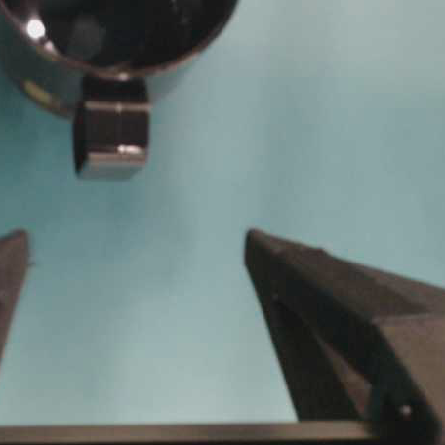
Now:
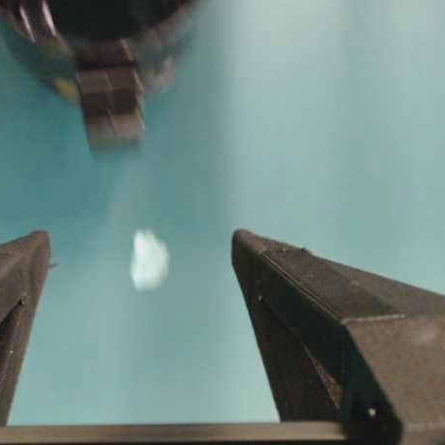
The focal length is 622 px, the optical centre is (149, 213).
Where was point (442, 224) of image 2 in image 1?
[361, 69]
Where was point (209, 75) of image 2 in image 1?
out of view
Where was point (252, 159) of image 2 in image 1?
out of view
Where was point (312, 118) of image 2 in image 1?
out of view
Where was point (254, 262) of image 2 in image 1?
on the gripper
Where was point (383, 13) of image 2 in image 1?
out of view
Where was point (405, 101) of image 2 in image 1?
out of view
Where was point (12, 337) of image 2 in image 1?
on the gripper
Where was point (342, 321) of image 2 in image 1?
on the gripper
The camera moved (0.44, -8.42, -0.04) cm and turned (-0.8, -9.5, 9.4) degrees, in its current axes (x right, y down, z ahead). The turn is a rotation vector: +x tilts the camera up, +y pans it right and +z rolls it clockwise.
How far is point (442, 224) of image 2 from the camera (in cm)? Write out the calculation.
Same point in image 1: (361, 69)
Lens distortion: small
With the camera's turn undone = (361, 69) rotated by (0.8, 9.5, -9.4) degrees = (455, 5)
Shift in y = 5 − 224 = -219 px
Pixels from centre = 5 − 213 = -208 px
Depth = (focal length × move down − pixels from centre × move ahead) ÷ shift = (622 × (-8.42) − (-208) × (-0.04)) ÷ (-219) = (-5237.24 − 8.32) ÷ (-219) = -5245.56 ÷ (-219) = 24.0 cm
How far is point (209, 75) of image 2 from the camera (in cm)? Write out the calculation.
Same point in image 1: out of view, so can't triangulate
Estimated depth ≈ 24.1 cm
